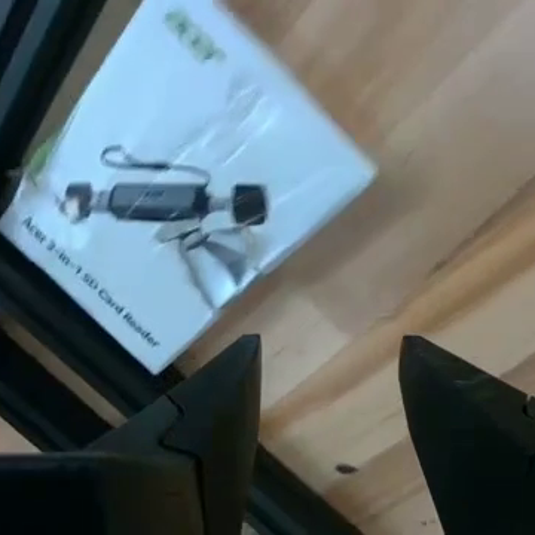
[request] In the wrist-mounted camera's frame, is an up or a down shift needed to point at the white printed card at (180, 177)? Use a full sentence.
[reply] For the fingers to point right at the white printed card at (180, 177), the wrist-cam view says move up.
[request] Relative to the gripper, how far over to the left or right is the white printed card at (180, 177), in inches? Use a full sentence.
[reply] The left/right gap between the gripper fingers and the white printed card at (180, 177) measures 1.7 inches to the left.
